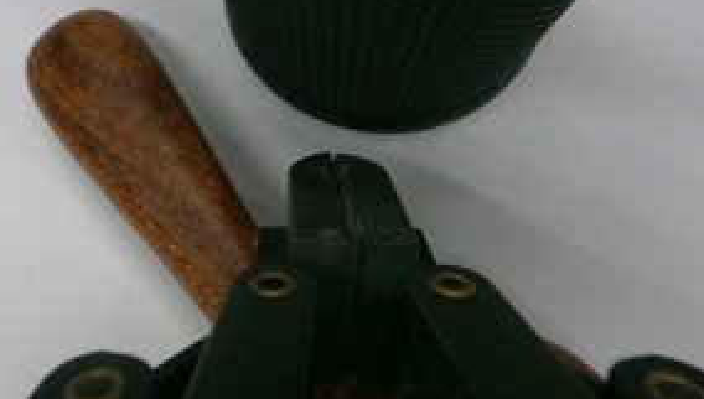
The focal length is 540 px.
depth from camera for the spot at 554,249
Give it in millimeters. No need to be exact. Answer in a sentence. Answer: The camera is separated from the spot at 554,249 by 131 mm.
Camera distance of the spot at 157,301? Give it in millimeters. No need to be exact. Tell me briefly. Answer: The spot at 157,301 sits 124 mm from the camera.
Which sits in front relative to the camera, the spot at 219,177 or the spot at 440,112? Answer in a sentence. Answer: Of the spot at 440,112 and the spot at 219,177, the one nearer the lens is the spot at 219,177.
From where this photo was taken, how far away is the spot at 435,214? Give it in millimeters. No need to be exact. Tell me briefly. Answer: The depth of the spot at 435,214 is 131 mm.
